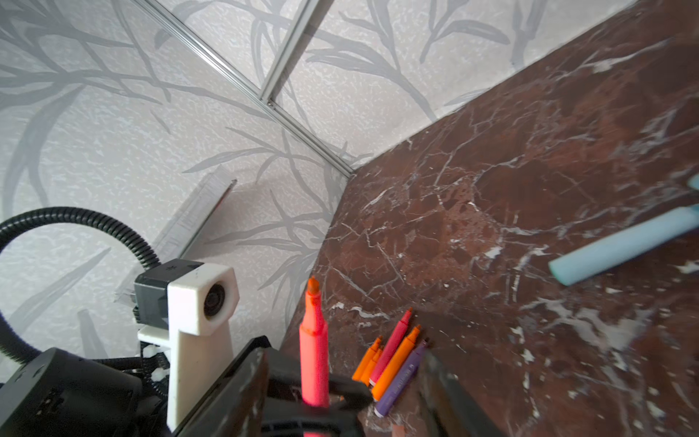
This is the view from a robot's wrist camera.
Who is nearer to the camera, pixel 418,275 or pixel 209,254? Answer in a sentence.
Pixel 418,275 is closer.

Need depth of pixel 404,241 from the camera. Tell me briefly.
Close to 49.5 cm.

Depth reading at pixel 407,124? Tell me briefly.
71.9 cm.

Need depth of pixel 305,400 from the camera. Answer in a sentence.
The camera is 13.7 cm from pixel 305,400.

